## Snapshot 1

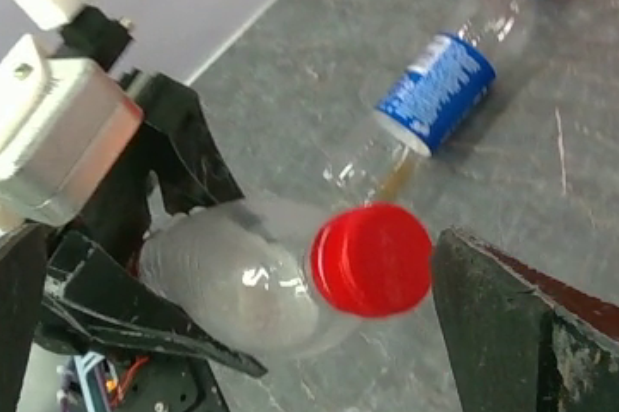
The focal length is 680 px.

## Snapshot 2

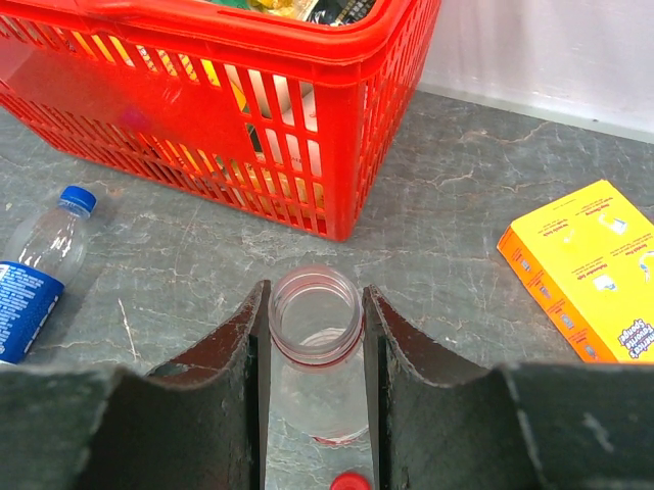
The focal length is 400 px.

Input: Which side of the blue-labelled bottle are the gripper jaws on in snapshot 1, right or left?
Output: left
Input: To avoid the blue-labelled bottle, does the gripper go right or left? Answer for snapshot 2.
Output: right
